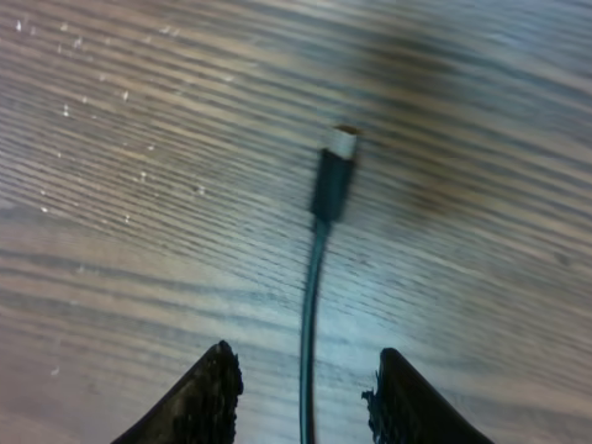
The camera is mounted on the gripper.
**Find the depth of the spot at (93, 73). I need it in meters. No need to be exact.**
About 0.13 m

**how far away is the spot at (52, 35) from the spot at (93, 73)
I need it in meters. No need to be exact.**
About 0.02 m

**The spot at (486, 326) vs the spot at (570, 38): is the first one nearer the camera? True or false?**
False

